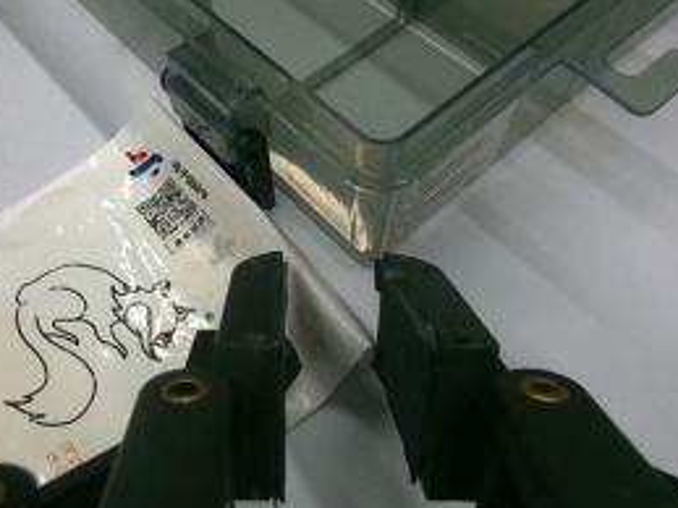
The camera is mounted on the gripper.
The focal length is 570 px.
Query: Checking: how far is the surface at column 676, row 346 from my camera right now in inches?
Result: It's 4.6 inches away.
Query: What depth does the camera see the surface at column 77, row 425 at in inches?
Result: Close to 4.0 inches.
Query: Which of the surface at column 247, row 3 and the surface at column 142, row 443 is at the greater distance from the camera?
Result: It would be the surface at column 247, row 3.
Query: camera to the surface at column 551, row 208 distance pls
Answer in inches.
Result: 5.1 inches.
